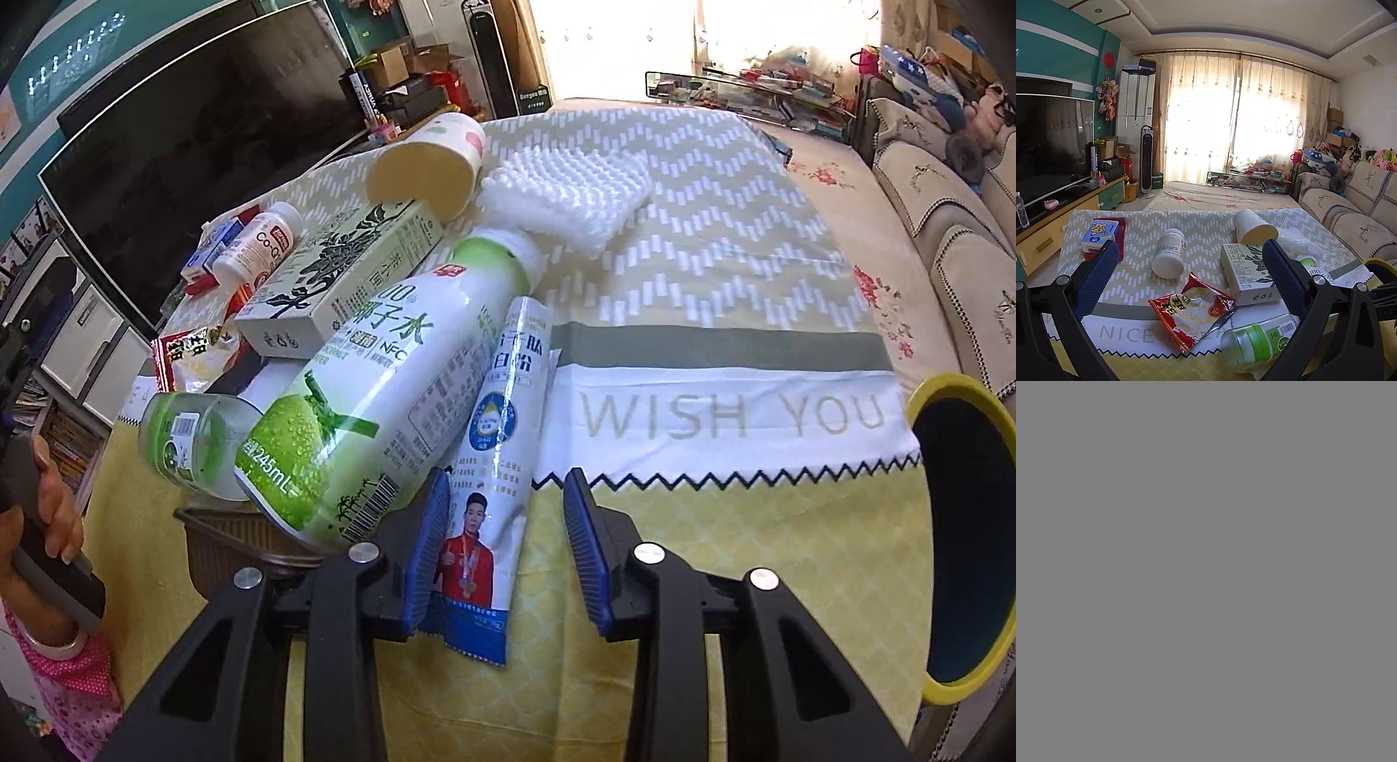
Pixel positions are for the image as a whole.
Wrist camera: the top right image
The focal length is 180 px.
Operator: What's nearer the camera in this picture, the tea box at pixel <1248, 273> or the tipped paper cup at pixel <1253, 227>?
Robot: The tea box
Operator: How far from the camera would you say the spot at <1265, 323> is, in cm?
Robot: About 13.5 centimetres
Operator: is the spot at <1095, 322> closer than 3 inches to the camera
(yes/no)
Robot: No
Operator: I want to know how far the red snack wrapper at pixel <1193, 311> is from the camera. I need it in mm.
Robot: About 180 millimetres
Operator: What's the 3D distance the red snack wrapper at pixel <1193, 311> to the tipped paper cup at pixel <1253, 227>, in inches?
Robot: About 6.8 inches
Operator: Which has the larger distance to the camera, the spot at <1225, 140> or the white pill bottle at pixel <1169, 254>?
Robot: The spot at <1225, 140>
